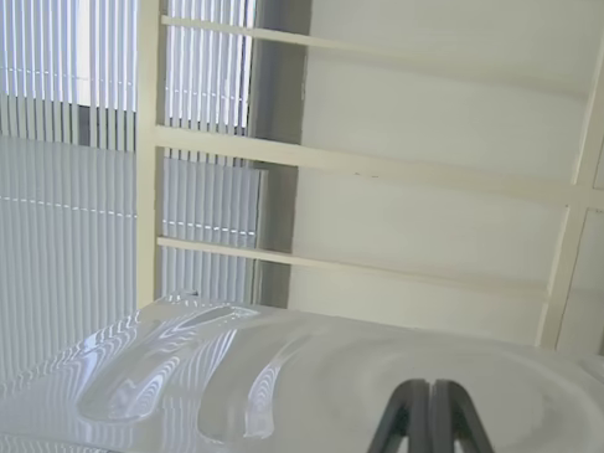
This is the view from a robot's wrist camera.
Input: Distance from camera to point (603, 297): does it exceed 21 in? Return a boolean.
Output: True
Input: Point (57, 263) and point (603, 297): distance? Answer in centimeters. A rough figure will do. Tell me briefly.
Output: The segment joining point (57, 263) and point (603, 297) has a length of 107 cm.
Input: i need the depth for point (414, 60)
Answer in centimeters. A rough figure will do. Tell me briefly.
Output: Point (414, 60) sits 110 cm from the camera.
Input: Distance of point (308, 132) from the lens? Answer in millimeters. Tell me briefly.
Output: The distance from the camera to point (308, 132) is 1177 mm.
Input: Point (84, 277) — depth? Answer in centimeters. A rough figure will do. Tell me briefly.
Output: Point (84, 277) appears at a camera distance of 129 cm.
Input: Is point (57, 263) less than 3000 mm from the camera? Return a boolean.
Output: True
